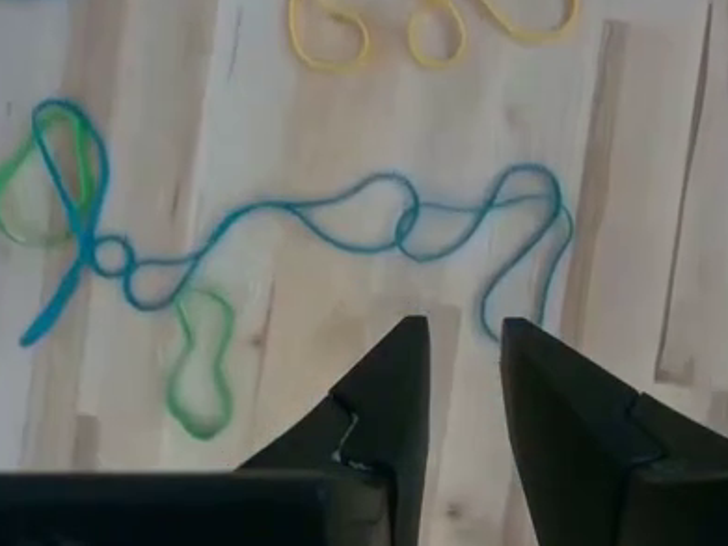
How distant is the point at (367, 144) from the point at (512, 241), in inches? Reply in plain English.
The segment joining the point at (512, 241) and the point at (367, 144) has a length of 3.1 inches.
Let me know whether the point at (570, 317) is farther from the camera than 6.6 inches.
Yep.
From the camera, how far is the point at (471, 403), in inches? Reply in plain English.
The point at (471, 403) sits 10.7 inches from the camera.
